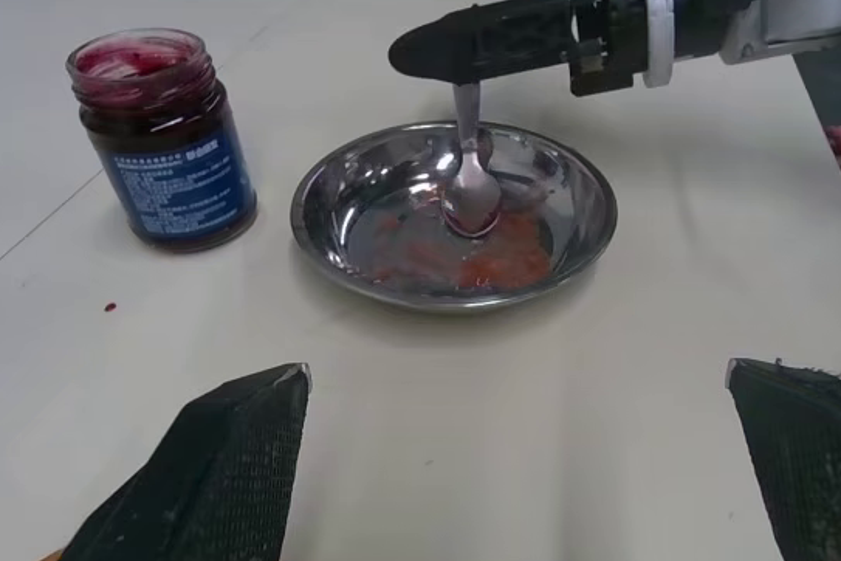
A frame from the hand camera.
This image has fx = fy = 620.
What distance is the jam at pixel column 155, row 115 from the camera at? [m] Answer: 0.230
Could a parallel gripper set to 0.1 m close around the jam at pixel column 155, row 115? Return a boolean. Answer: True
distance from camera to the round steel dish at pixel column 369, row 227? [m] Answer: 0.282
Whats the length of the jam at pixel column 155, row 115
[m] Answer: 0.093
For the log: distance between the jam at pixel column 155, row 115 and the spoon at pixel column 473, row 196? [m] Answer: 0.134
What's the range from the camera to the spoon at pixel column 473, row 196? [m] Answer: 0.284
